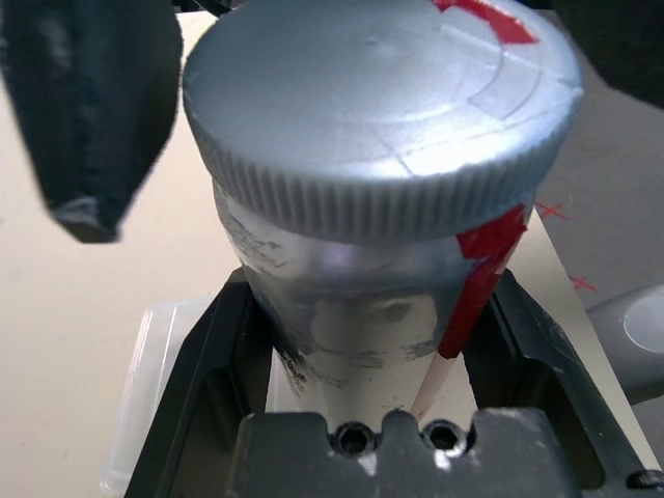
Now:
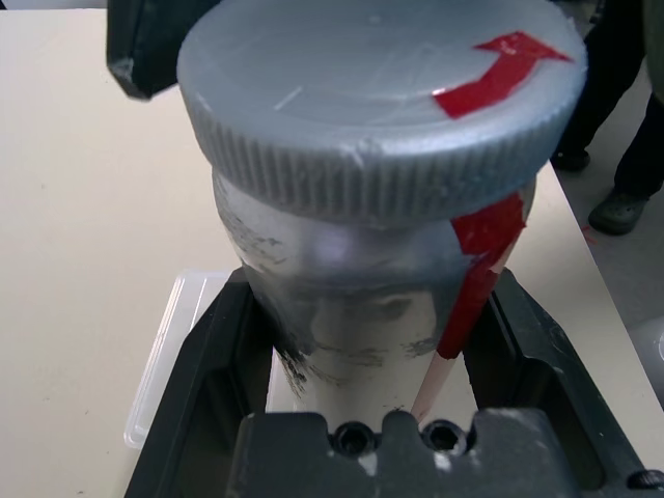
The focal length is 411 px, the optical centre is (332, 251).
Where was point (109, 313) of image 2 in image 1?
[77, 353]
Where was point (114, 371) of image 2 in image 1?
[87, 414]
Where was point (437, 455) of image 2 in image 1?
on the gripper
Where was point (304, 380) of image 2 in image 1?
on the gripper
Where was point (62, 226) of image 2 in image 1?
[21, 264]
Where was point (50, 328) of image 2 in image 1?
[15, 375]
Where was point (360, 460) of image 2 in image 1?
on the gripper
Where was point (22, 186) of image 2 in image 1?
out of view
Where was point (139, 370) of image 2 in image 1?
[113, 410]
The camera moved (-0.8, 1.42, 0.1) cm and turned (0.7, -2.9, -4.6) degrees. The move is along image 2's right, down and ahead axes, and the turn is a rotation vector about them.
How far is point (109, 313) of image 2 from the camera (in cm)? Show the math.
In image 1: (77, 353)
Lens distortion: small
Without the rotation = (77, 353) rotated by (-0.7, 2.9, 4.6) degrees = (97, 336)
Parallax in y = 336 - 313 = 23 px
Pixels from centre = 336 - 251 = 85 px
Depth = (focal length × move down - pixels from centre × move ahead) / parallax = (411 × 1.42 - 85 × 0.1) / 23 = (583.62 - 8.5) / 23 = 575.12 / 23 = 25.0 cm
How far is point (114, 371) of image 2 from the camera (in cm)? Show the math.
In image 1: (87, 414)
Lens distortion: small
Without the rotation = (87, 414) rotated by (-0.7, 2.9, 4.6) degrees = (101, 396)
Parallax in y = 396 - 371 = 25 px
Pixels from centre = 396 - 251 = 145 px
Depth = (focal length × move down - pixels from centre × move ahead) / parallax = (411 × 1.42 - 145 × 0.1) / 25 = (583.62 - 14.5) / 25 = 569.12 / 25 = 22.8 cm
